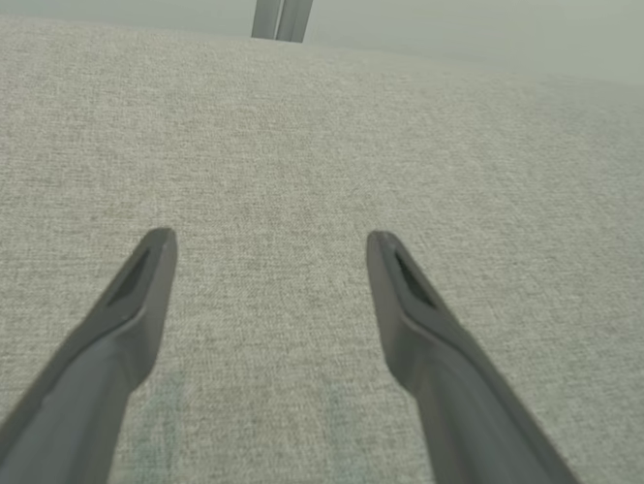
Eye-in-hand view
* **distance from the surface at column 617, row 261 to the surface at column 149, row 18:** 57.1 centimeters.
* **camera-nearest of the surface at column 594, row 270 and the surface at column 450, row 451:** The surface at column 450, row 451.
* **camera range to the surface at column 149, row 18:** 56.5 centimeters.
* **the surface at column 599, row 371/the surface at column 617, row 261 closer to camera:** The surface at column 599, row 371.
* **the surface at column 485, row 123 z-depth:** 29.4 centimeters.
